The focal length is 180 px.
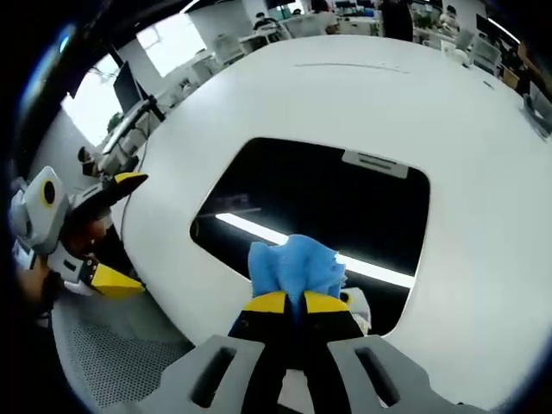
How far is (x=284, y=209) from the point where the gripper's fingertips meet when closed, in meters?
0.071

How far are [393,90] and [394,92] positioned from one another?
11 mm

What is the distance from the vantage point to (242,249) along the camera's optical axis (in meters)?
0.161

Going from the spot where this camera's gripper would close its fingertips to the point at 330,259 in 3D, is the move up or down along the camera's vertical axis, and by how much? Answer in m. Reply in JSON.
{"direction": "up", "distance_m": 0.022}

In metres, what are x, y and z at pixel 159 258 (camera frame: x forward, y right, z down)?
(0.193, -0.170, 0.064)

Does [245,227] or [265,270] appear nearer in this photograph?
[265,270]

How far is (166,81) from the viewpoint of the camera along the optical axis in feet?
9.352

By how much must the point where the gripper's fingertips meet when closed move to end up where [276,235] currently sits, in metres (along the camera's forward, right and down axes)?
(0.030, -0.020, -0.033)

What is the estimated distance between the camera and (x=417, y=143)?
16.6cm

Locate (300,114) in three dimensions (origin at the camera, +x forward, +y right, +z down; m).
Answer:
(0.244, 0.020, -0.143)

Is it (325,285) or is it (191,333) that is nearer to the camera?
(325,285)

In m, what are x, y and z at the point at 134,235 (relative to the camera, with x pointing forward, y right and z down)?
(0.237, -0.272, 0.044)

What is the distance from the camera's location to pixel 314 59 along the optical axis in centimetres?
38.1

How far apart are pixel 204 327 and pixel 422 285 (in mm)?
197

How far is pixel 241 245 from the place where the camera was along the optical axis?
163 millimetres

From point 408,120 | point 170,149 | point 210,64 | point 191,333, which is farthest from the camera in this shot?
point 210,64

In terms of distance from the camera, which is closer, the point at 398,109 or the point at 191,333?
the point at 191,333

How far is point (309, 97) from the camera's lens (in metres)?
0.265

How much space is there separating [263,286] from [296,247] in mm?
35

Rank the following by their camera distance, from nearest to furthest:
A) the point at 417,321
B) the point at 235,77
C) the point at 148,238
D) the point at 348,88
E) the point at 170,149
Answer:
the point at 417,321 → the point at 148,238 → the point at 348,88 → the point at 170,149 → the point at 235,77

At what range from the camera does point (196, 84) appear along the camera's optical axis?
3.290 meters

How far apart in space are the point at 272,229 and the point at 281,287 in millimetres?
63

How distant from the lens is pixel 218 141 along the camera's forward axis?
271 millimetres

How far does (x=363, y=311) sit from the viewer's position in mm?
108

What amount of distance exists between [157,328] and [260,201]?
20.6 cm

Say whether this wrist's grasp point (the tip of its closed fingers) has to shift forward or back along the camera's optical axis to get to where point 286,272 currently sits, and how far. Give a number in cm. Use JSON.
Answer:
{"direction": "back", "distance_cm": 1.9}
